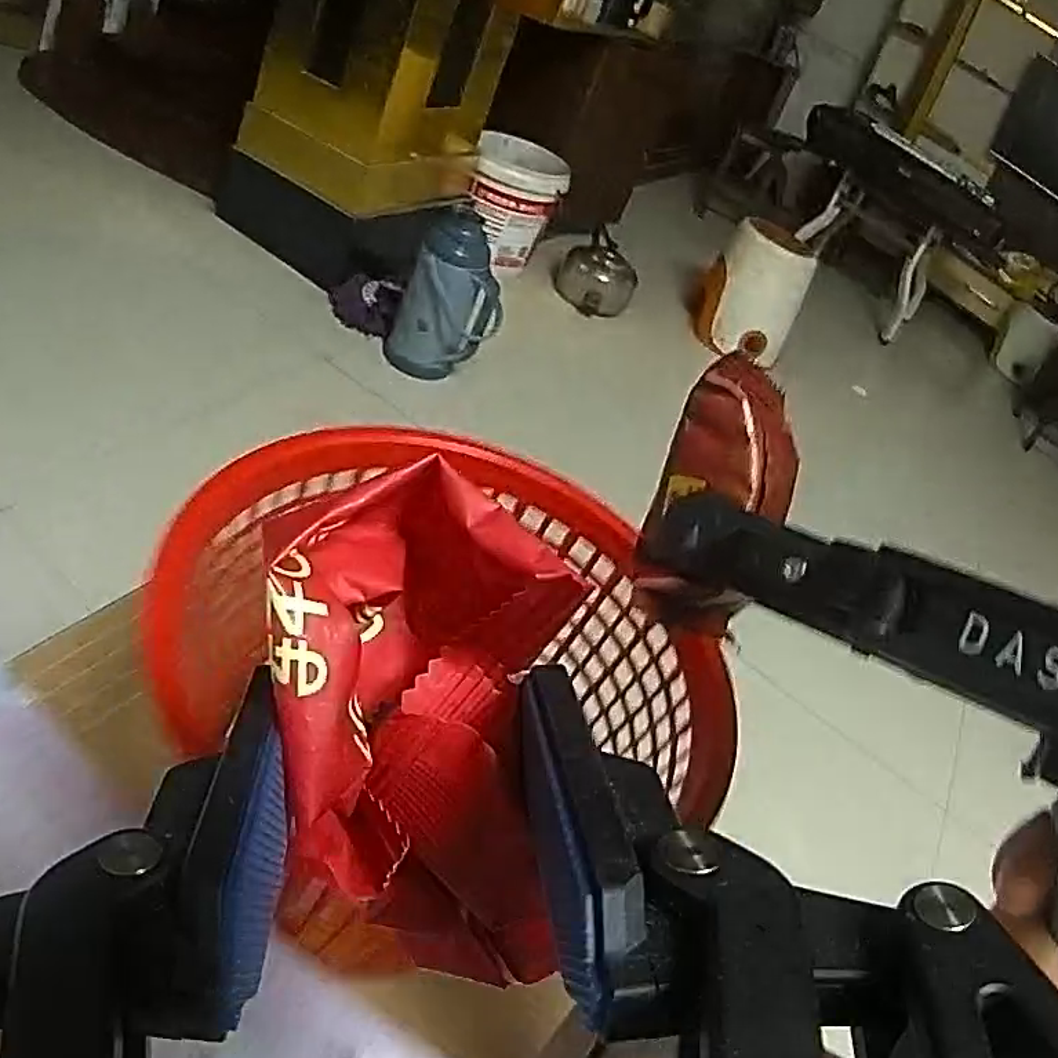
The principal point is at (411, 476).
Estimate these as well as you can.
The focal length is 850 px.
Report the vector from the camera to the kettle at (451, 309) as three numbers in cm, with axes x right, y down, z forward.
(8.2, -34.2, 176.4)

